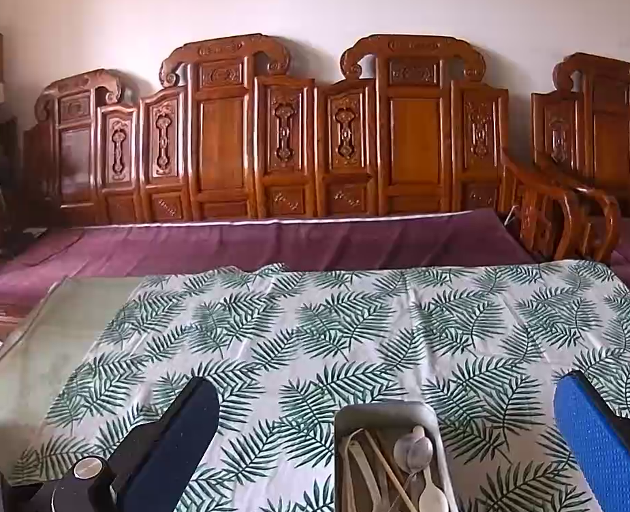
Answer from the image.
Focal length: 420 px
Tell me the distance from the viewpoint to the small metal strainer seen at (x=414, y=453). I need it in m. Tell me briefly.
Estimated at 0.451 m.
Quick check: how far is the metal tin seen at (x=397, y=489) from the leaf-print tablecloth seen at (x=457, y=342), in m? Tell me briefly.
0.311 m
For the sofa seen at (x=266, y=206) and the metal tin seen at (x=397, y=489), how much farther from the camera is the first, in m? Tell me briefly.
1.130 m, approximately.
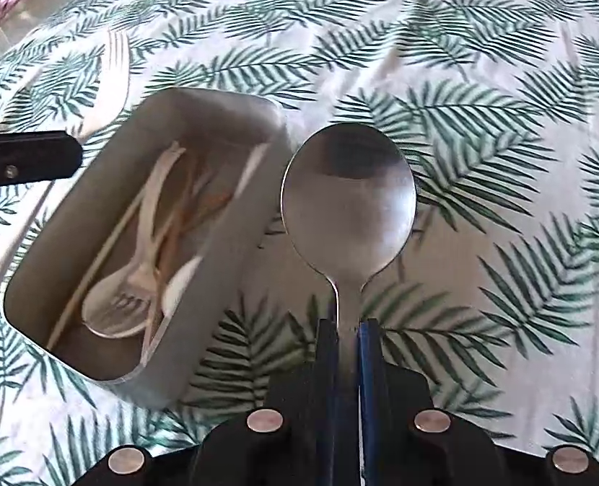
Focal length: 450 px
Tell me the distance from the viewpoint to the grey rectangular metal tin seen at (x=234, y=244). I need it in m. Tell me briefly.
Estimated at 0.257 m.
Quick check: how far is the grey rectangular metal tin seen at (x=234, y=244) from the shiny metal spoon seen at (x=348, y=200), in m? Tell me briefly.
0.130 m
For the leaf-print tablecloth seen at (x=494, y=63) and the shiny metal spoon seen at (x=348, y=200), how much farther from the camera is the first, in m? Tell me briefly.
0.235 m, approximately.
